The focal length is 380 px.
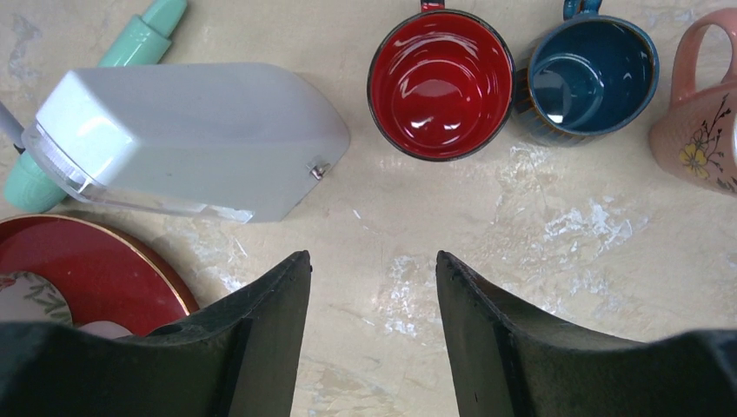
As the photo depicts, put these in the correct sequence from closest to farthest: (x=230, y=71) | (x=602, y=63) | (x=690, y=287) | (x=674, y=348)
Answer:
(x=674, y=348) → (x=230, y=71) → (x=602, y=63) → (x=690, y=287)

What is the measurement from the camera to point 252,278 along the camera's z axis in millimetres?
351

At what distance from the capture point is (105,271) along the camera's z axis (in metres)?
0.367

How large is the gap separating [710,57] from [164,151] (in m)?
0.369

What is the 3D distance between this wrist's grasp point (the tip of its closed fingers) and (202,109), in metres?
0.113

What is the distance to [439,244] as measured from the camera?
1.063 feet

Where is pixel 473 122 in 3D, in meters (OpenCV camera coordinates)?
(0.076, -0.072, 0.294)

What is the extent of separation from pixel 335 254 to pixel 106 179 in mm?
213

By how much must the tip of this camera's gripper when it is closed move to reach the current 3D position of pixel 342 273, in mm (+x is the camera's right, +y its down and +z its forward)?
(-27, 27, 191)

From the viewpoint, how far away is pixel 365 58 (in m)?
0.310

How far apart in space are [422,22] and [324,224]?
0.596ft

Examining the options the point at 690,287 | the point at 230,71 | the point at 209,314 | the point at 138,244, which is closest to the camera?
the point at 209,314

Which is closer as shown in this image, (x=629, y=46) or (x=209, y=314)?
(x=209, y=314)

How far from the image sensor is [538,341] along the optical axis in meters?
0.062

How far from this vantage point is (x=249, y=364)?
78 millimetres

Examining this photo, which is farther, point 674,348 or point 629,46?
point 629,46

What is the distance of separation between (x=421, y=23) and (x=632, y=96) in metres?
0.148

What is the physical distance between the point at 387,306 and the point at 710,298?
0.865ft

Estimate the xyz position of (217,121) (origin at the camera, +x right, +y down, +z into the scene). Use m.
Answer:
(-0.076, -0.044, 0.180)

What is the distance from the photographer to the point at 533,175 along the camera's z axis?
30.6 centimetres

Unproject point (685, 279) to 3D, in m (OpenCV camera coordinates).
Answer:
(0.251, 0.053, 0.302)

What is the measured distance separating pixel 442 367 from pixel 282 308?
10.90 inches

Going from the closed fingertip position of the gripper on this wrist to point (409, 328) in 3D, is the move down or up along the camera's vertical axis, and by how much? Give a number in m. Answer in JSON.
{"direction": "down", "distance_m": 0.077}

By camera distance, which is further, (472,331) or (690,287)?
(690,287)

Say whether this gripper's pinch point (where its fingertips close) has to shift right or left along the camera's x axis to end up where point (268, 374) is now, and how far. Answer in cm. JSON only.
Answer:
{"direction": "left", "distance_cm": 2.4}

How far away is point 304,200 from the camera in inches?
13.14

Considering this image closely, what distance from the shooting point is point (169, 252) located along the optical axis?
1.178ft
